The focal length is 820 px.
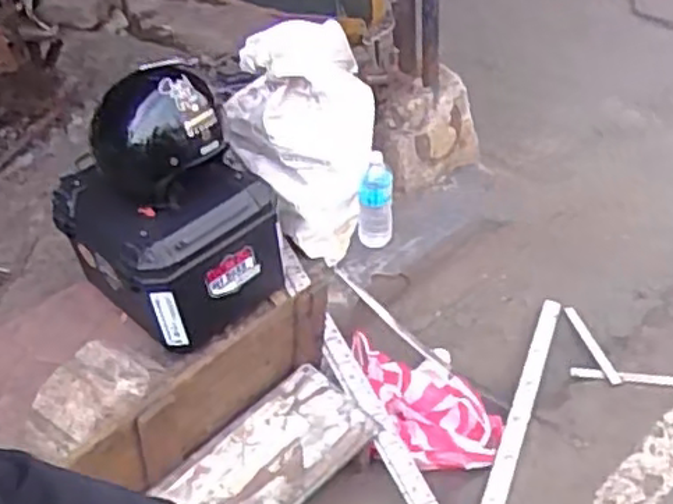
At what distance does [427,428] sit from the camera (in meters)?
1.619

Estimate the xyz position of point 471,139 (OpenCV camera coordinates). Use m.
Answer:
(0.349, -0.289, 2.103)

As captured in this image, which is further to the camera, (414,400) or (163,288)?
(414,400)

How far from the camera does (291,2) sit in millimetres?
2534

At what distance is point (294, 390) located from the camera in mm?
1596

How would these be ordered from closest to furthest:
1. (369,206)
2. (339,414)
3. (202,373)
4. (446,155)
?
(202,373) → (339,414) → (369,206) → (446,155)

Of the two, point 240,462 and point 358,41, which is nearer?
point 240,462

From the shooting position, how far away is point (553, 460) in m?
1.554

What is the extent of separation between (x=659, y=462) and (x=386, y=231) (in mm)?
768

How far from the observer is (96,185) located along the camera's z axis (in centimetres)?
160.7

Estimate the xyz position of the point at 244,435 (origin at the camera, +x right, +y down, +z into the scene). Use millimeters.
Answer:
(-171, 342, 1541)

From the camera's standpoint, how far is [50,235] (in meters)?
2.033

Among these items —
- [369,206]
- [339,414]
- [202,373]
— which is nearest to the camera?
[202,373]

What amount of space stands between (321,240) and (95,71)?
113.1cm

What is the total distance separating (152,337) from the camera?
169.9cm

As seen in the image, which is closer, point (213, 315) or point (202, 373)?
point (202, 373)

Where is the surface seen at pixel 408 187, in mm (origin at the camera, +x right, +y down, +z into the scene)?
(177, -158, 1998)

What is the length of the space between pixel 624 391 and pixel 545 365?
0.561ft

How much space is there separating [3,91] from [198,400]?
5.069ft

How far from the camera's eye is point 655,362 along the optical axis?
1.715 metres

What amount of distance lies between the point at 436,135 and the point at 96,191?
2.715 feet

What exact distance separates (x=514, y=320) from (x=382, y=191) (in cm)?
45.6

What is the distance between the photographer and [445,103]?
1965 mm
